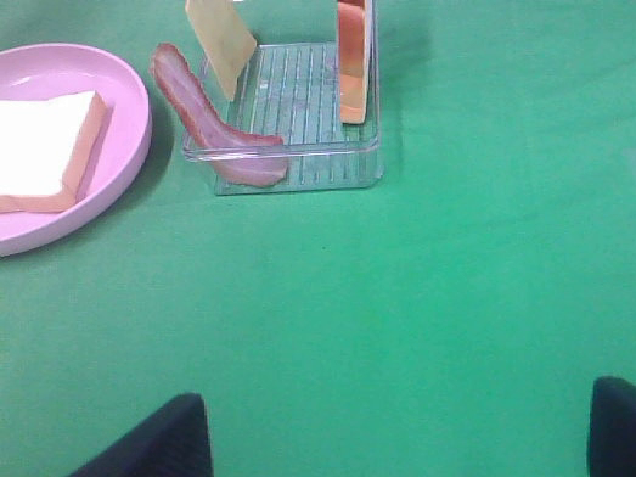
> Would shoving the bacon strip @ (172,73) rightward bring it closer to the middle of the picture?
yes
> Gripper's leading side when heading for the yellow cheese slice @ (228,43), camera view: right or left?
left
